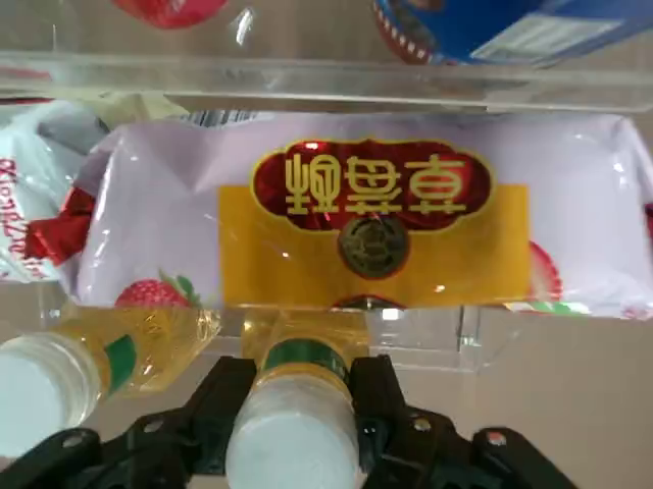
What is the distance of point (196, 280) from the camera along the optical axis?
0.346 feet

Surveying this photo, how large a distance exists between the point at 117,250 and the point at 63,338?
0.233 ft

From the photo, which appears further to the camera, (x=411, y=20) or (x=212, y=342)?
(x=212, y=342)

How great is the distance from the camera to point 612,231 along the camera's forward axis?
102 millimetres

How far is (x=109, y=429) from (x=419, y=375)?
252mm

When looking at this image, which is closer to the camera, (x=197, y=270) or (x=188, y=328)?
(x=197, y=270)

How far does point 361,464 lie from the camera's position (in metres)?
0.107

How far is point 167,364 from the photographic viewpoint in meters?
0.211

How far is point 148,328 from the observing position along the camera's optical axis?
19.3 cm

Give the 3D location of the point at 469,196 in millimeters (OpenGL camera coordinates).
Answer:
(36, 14, -102)

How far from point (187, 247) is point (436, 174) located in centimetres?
6.8

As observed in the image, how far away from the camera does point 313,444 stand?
9.8cm

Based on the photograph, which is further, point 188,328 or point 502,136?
point 188,328

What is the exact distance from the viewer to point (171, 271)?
106mm

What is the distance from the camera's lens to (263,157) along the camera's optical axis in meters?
0.106

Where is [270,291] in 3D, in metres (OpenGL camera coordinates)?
(-0.016, -0.012, -0.105)

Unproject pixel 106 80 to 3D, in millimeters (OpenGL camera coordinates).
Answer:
(-71, 53, -124)

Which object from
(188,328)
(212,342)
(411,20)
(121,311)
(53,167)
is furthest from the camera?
(212,342)

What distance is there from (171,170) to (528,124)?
98 millimetres

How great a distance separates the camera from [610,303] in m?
0.105

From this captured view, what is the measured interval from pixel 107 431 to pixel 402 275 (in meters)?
0.324

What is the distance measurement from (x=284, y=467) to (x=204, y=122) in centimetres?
9.7

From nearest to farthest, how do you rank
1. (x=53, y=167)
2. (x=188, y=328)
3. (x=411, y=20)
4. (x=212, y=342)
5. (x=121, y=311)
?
(x=411, y=20) < (x=53, y=167) < (x=121, y=311) < (x=188, y=328) < (x=212, y=342)
